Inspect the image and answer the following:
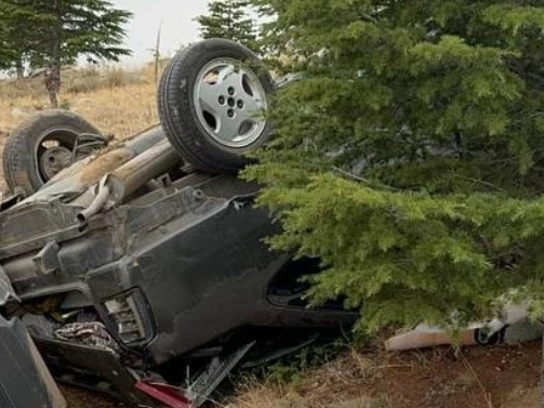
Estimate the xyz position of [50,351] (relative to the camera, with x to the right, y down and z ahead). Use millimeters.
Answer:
(-1519, 1006, 6470)

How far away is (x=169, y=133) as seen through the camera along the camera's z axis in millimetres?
6106

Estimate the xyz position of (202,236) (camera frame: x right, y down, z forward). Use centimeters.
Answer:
(-45, 21, 618)

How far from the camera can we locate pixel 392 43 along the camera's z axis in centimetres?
393

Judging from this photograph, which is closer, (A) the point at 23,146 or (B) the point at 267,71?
(B) the point at 267,71

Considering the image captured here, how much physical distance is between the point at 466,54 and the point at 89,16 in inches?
886

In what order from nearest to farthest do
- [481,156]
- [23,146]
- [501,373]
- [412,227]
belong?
[412,227] → [481,156] → [501,373] → [23,146]

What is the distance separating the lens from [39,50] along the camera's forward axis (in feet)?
83.1

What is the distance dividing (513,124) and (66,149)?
5.16 metres

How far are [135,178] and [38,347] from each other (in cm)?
133

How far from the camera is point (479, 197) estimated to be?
13.1 feet

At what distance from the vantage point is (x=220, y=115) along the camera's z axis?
6306mm

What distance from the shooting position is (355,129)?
14.3 feet

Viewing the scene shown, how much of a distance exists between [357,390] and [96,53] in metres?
19.9

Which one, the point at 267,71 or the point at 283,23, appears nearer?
the point at 283,23

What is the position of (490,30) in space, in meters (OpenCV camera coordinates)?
(0.93, -0.73, 4.15)

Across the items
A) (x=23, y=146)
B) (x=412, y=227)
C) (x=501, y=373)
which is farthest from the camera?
(x=23, y=146)

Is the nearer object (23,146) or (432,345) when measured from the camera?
(432,345)

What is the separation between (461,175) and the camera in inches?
171

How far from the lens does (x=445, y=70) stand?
13.3ft

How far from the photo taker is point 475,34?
4.24 meters

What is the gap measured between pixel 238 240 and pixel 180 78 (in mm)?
1104

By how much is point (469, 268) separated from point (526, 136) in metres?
0.73
